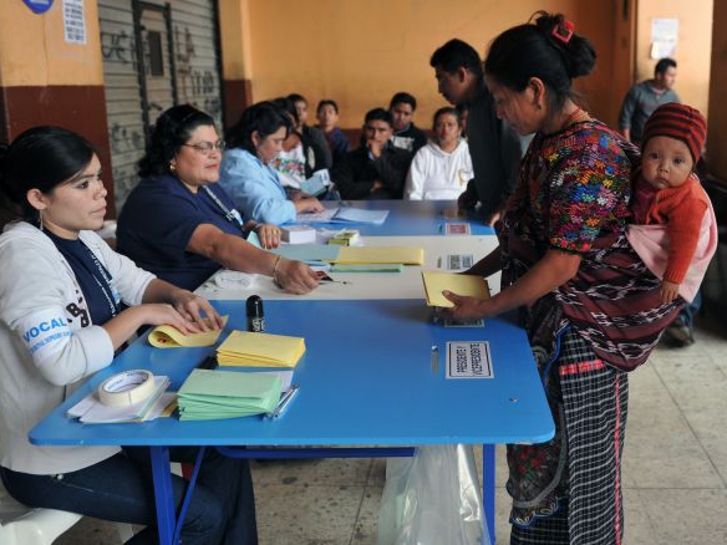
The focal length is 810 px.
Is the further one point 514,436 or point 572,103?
point 572,103

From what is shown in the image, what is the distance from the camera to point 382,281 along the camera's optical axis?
2.55m

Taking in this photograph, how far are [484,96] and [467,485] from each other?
1977mm

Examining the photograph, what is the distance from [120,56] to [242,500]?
4560mm

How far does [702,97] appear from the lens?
8.06m

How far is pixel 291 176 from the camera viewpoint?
5.13 meters

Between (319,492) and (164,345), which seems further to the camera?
(319,492)

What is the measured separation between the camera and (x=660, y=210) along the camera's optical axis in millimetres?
1822

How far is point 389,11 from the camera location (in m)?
8.56

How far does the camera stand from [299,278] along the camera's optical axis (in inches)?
95.6

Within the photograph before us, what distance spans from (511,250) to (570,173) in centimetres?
32

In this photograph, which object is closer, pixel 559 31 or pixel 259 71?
pixel 559 31

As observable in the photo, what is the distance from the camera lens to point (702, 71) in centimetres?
799

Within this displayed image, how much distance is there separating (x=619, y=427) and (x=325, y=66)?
7.29m

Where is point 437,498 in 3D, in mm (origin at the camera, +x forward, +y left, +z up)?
(1987, -182, -557)

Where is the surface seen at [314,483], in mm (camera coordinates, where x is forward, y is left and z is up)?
(2966, 181, -777)

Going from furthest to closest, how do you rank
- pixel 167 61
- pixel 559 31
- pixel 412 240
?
pixel 167 61
pixel 412 240
pixel 559 31

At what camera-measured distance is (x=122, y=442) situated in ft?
4.84

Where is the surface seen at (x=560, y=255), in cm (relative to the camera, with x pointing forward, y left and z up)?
(178, -44, 4)

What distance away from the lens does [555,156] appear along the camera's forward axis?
5.83 ft

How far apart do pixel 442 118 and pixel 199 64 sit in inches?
141

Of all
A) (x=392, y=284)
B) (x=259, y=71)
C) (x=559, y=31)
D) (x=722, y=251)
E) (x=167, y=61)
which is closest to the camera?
(x=559, y=31)

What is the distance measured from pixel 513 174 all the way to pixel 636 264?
63.1 inches
